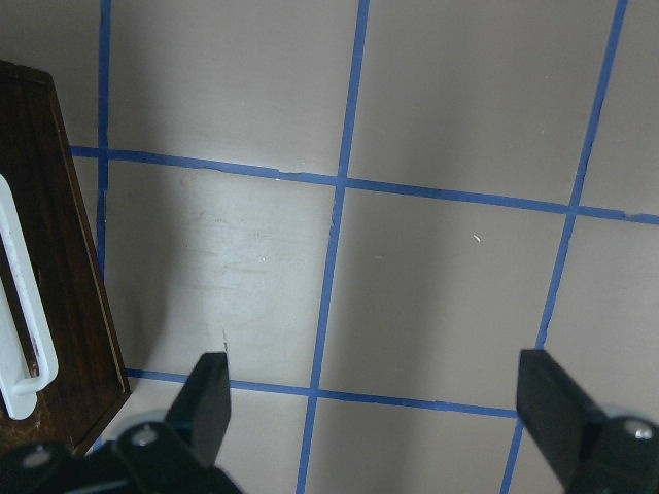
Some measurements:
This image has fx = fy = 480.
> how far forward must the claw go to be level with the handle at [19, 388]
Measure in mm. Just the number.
162
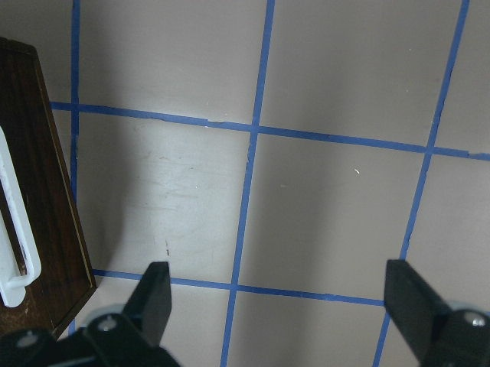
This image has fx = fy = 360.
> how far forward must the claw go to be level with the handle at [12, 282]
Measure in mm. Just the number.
159
